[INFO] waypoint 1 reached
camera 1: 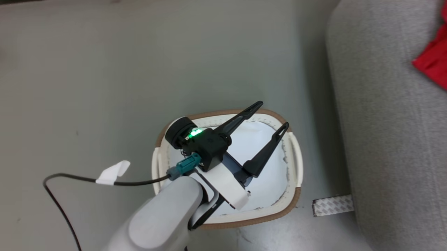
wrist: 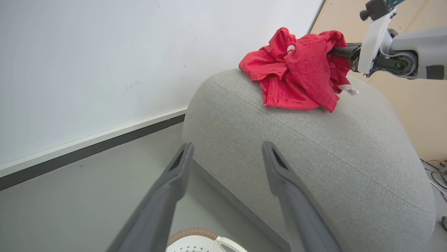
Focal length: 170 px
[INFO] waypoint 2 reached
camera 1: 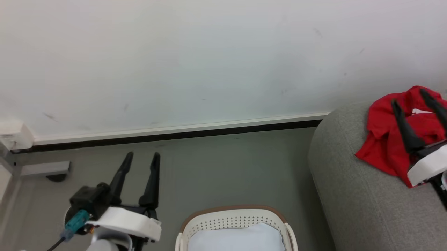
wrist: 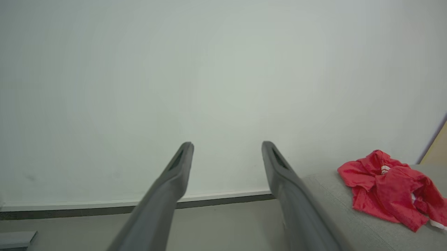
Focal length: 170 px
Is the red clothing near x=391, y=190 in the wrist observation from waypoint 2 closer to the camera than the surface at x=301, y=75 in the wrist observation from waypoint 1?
no
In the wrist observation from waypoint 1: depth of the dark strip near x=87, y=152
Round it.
49 centimetres
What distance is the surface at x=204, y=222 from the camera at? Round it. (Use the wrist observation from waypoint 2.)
71 centimetres
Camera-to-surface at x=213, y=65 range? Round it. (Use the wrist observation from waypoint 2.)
55 centimetres
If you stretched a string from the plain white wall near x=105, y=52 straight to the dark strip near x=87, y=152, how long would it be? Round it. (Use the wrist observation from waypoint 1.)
29 centimetres
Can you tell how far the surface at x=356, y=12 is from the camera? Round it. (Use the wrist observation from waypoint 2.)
62 centimetres
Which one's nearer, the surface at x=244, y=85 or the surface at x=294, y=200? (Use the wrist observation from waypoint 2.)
the surface at x=294, y=200
